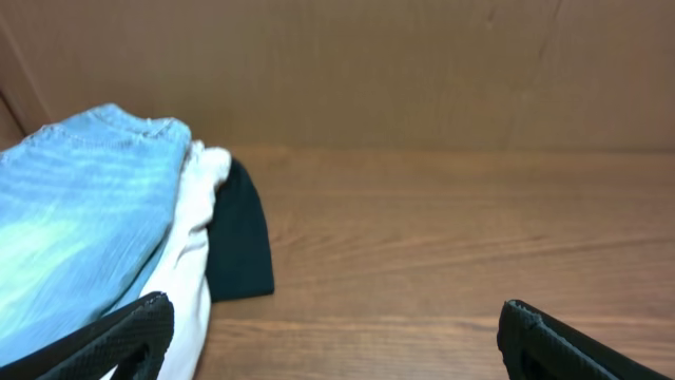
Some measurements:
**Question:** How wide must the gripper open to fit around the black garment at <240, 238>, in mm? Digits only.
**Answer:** 69

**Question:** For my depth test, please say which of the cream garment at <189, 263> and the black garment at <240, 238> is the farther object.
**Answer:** black garment

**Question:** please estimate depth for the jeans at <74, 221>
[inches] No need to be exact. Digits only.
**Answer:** 13

